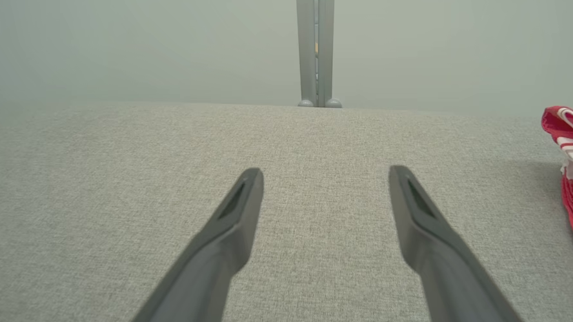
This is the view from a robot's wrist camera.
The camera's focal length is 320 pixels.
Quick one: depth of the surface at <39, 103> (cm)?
51.7cm, roughly.

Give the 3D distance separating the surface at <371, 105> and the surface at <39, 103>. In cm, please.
It comes to 63.5cm.

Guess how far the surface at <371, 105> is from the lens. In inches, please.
Roughly 29.5in from the viewpoint.

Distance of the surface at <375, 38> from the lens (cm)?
Estimated at 65.9cm.

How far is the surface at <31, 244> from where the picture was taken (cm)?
25.6cm.

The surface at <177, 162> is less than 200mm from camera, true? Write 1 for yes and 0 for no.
0

